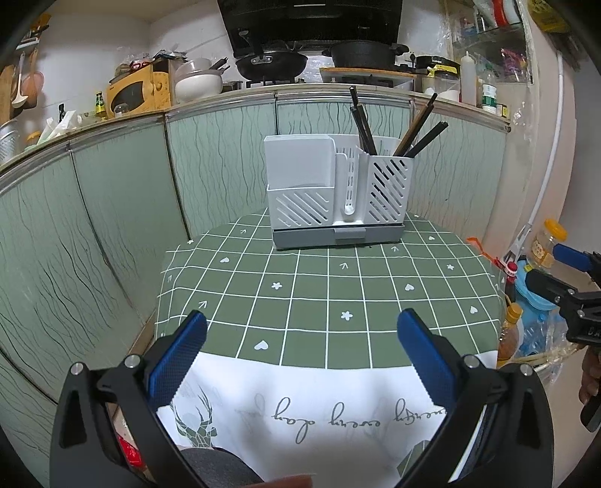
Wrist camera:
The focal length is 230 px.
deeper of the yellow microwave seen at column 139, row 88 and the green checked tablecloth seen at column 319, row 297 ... yellow microwave
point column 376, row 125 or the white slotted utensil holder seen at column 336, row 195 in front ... white slotted utensil holder seen at column 336, row 195
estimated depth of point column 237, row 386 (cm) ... 19.8
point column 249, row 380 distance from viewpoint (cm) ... 20.4
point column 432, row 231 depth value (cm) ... 44.5
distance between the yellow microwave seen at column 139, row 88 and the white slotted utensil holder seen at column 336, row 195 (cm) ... 115.2
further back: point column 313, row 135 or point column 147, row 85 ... point column 147, row 85
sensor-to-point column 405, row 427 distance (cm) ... 15.1
